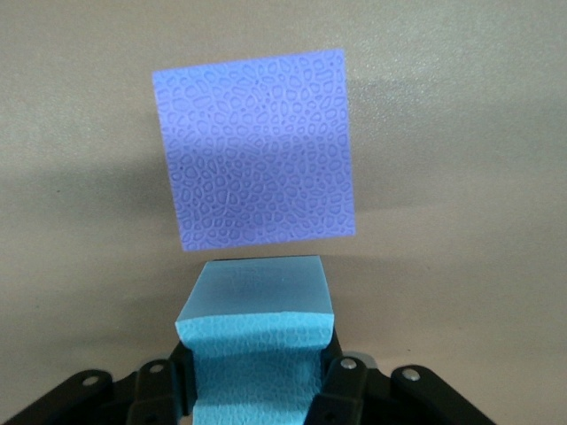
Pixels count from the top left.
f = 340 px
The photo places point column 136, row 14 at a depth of 0.152 metres.
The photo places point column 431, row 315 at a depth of 0.184 metres.
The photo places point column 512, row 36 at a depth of 0.151 metres.
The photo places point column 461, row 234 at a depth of 0.173 metres.
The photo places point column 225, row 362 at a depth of 0.131 metres.
